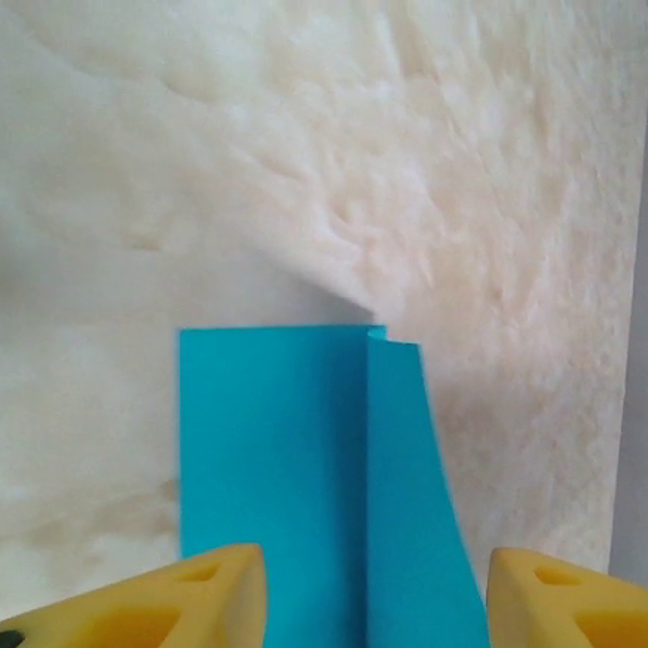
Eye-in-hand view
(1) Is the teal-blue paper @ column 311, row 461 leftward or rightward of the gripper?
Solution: left
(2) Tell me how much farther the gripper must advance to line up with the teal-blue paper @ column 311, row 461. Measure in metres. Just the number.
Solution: 0.108
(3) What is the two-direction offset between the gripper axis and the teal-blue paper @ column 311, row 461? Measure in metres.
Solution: left 0.024, down 0.056
